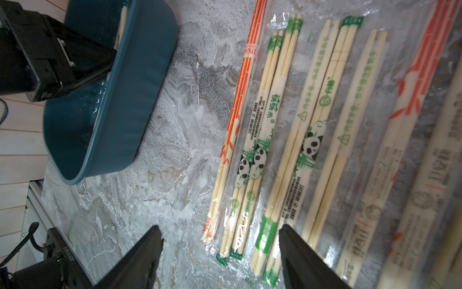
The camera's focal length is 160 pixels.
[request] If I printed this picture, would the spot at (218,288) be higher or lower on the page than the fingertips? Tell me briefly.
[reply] The spot at (218,288) is lower in the picture.
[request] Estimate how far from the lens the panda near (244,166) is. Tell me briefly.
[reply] Roughly 149 mm.
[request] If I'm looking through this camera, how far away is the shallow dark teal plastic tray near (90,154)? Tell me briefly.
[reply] About 168 mm from the camera.
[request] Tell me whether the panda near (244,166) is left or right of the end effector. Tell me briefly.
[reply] Right, judging by the image.
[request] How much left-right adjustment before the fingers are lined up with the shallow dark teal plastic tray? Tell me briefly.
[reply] 138 mm to the left, approximately.
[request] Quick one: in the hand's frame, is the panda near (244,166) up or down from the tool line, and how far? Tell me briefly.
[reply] Approximately 3 mm up.
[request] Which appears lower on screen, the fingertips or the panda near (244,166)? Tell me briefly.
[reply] In the picture, the fingertips appear lower than the panda near (244,166).
